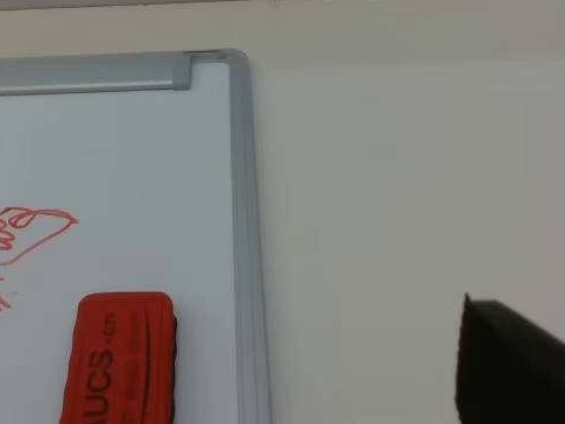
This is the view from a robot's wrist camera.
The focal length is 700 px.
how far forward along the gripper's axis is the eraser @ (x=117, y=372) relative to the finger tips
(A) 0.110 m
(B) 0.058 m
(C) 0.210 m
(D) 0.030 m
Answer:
C
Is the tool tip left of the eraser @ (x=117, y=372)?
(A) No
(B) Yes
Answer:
A
